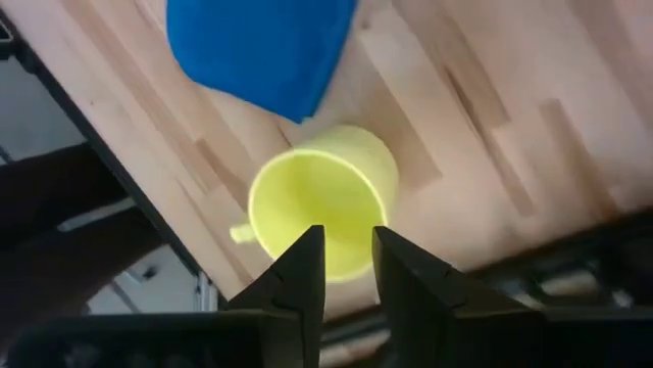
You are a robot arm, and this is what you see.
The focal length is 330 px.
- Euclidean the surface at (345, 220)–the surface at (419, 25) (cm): 15.2
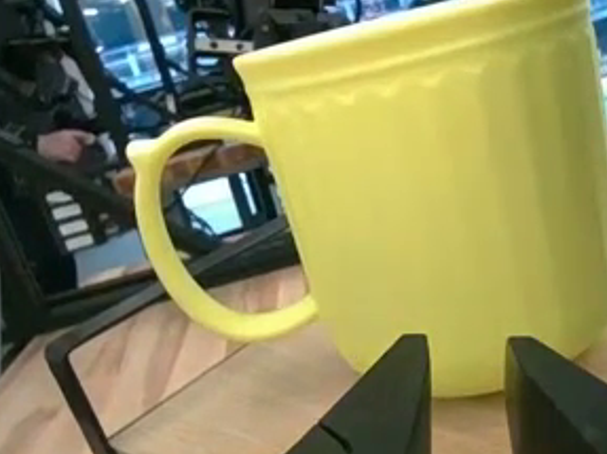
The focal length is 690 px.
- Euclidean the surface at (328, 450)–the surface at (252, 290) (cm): 68.7
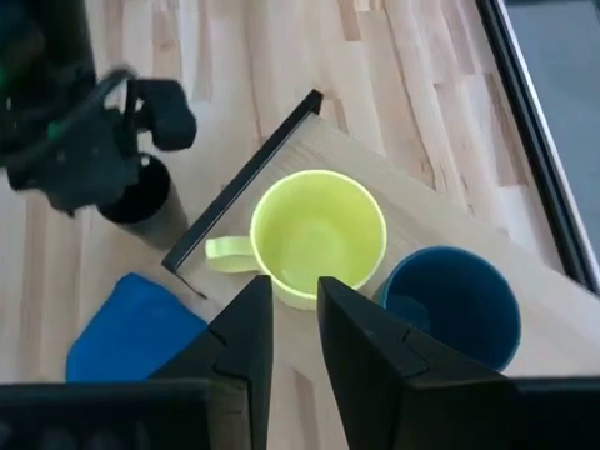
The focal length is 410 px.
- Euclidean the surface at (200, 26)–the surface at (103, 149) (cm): 43.1
